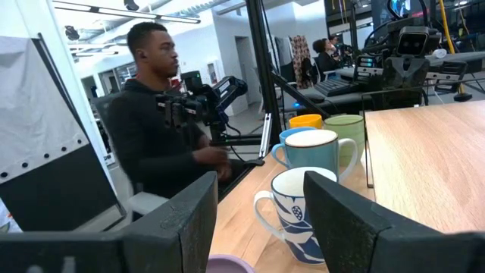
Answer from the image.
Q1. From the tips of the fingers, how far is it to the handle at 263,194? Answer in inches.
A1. Around 8.8in to the handle at 263,194.

